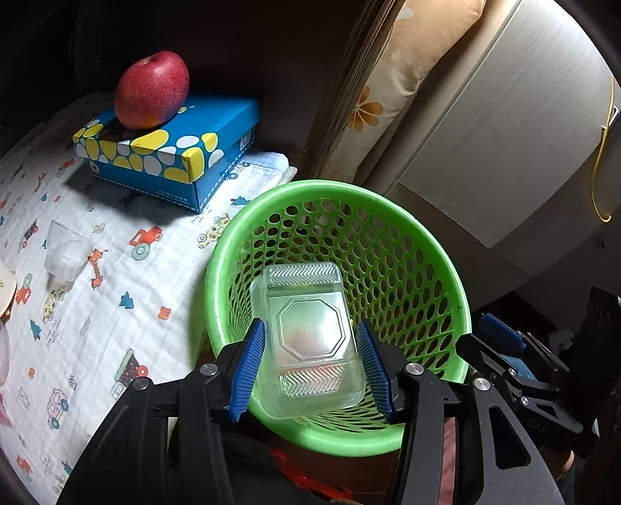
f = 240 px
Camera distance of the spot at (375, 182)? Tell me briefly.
Relative to the camera, the spot at (375, 182) sits at a depth of 72.7 cm.

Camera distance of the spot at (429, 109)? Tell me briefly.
Relative to the camera, the spot at (429, 109) sits at a depth of 44.3 cm.

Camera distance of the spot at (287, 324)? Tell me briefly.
Relative to the camera, the spot at (287, 324) sits at a depth of 14.3 cm.

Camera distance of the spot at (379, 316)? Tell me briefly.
Relative to the camera, the spot at (379, 316) sits at a depth of 35.9 cm.

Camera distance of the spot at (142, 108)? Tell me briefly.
Relative to the camera, the spot at (142, 108) sits at a depth of 14.8 cm.

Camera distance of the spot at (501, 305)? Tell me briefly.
Relative to the camera, the spot at (501, 305) sits at a depth of 106.5 cm.

